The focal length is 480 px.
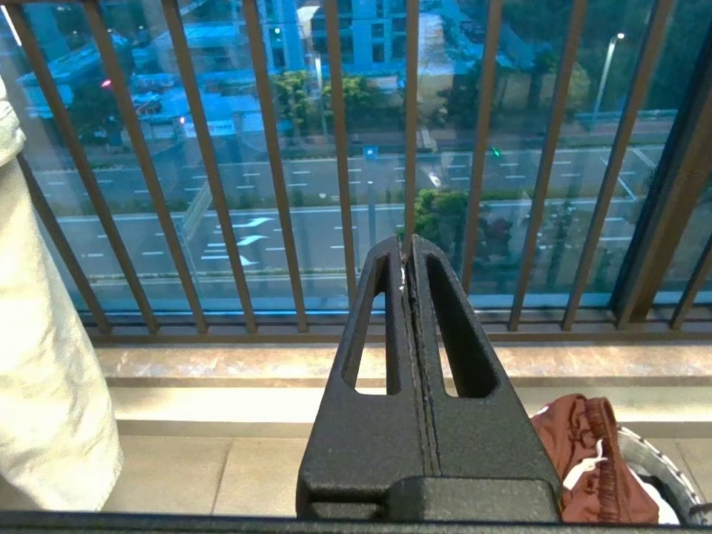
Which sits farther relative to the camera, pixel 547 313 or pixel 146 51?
pixel 547 313

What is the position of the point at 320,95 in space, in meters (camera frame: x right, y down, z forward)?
(-0.065, -0.300, 0.842)

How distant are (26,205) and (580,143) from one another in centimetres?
88.4

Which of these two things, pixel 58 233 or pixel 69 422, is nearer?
pixel 69 422

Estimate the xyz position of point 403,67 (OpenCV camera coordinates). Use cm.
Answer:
(7.7, -33.4, 80.9)

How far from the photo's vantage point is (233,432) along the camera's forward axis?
1322mm

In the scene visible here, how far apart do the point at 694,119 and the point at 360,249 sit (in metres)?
0.666

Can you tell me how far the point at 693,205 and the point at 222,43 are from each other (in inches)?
37.18

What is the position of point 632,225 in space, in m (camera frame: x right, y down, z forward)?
(0.590, -0.091, 1.028)

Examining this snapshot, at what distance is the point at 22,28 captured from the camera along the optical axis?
77.8 centimetres

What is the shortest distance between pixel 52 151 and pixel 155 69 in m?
0.299

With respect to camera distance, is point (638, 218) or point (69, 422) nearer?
point (69, 422)

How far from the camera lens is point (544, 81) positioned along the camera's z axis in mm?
817

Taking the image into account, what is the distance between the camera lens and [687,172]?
35.66 inches

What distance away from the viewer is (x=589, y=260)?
1033 mm

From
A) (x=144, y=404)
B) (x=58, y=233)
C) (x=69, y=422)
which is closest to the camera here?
(x=69, y=422)

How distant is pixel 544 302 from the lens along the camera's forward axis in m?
1.177

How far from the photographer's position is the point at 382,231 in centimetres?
100.8

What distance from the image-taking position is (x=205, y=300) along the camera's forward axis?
3.951 ft

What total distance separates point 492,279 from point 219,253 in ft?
2.073

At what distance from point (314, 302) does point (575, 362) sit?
2.109 feet

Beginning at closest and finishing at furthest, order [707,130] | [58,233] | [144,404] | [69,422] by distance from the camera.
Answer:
[69,422] < [707,130] < [58,233] < [144,404]

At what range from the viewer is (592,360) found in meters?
1.135
